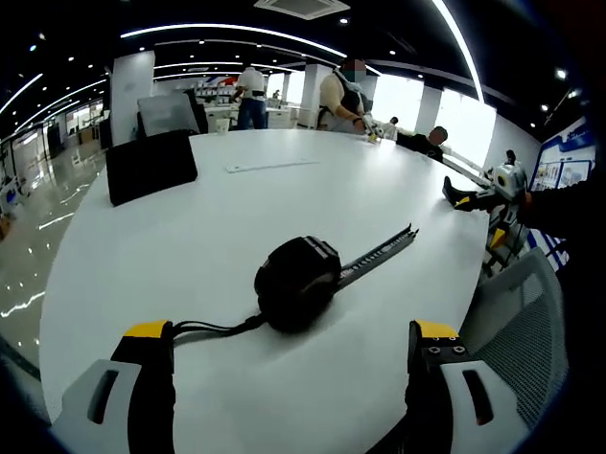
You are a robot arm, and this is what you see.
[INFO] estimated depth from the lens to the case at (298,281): 0.16 m.
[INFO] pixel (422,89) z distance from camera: 3.76 m.
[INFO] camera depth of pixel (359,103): 1.41 m.
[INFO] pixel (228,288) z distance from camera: 0.22 m.
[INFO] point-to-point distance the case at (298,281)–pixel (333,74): 1.78 m.
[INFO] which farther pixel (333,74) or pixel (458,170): Pixel (458,170).
